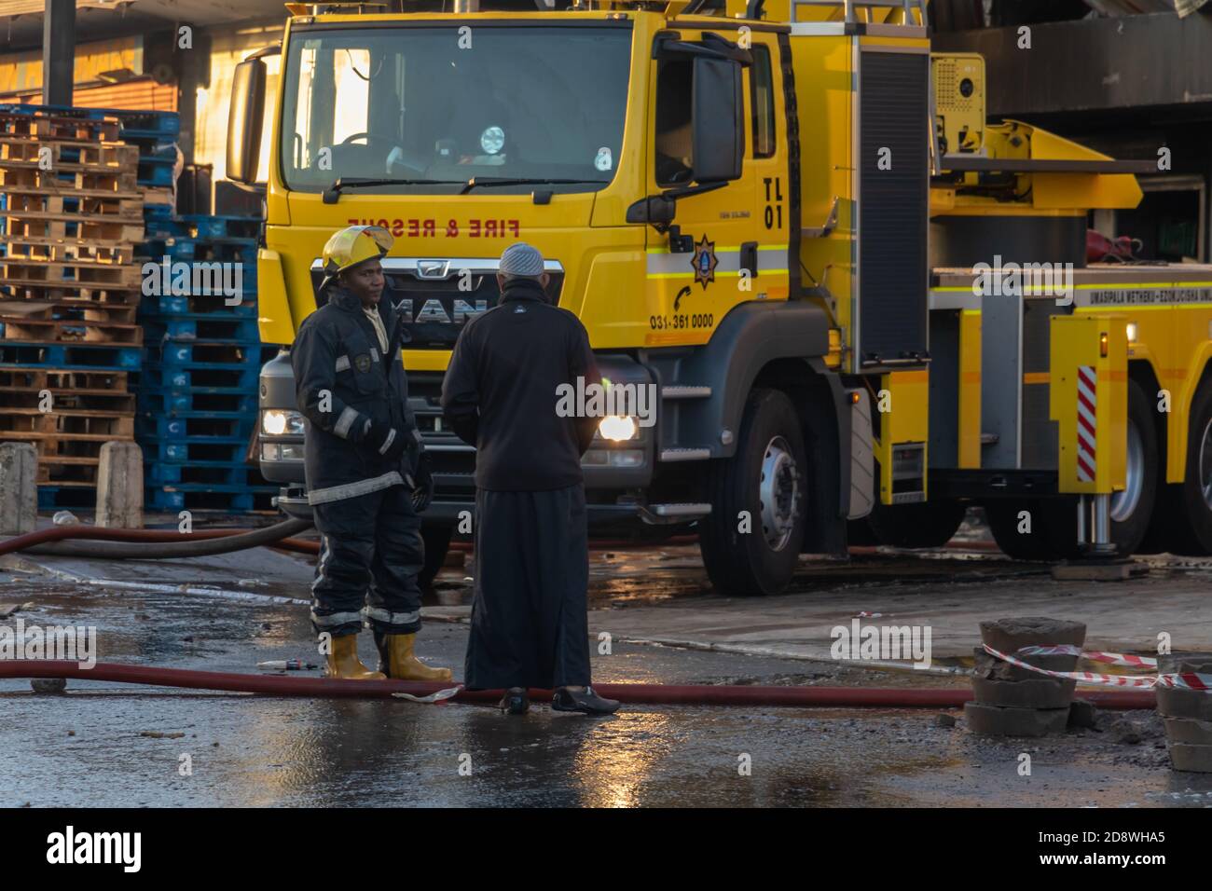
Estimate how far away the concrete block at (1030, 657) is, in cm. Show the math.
Edges: (974, 663), (1077, 665)
Actual size ≈ 37.5 cm
Size in pixels = √((1077 − 974)² + (665 − 663)²) = 103 px
Focal length ≈ 2250 px
Distance = focal length × actual size ÷ size in pixels = 2250 × 37.5 ÷ 103 = 819.2 cm
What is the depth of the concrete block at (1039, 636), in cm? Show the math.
Edges: (981, 638), (1086, 629)
Actual size ≈ 38.5 cm
Size in pixels = √((1086 − 981)² + (638 − 629)²) = 105 px
Distance = focal length × actual size ÷ size in pixels = 2250 × 38.5 ÷ 105 = 825.0 cm
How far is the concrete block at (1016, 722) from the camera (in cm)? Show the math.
Edges: (965, 719), (1067, 725)
Actual size ≈ 36.8 cm
Size in pixels = √((1067 − 965)² + (725 − 719)²) = 102 px
Distance = focal length × actual size ÷ size in pixels = 2250 × 36.8 ÷ 102 = 811.8 cm
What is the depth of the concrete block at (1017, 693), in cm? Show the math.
Edges: (972, 692), (1074, 694)
Actual size ≈ 36.7 cm
Size in pixels = √((1074 − 972)² + (694 − 692)²) = 102 px
Distance = focal length × actual size ÷ size in pixels = 2250 × 36.7 ÷ 102 = 809.6 cm
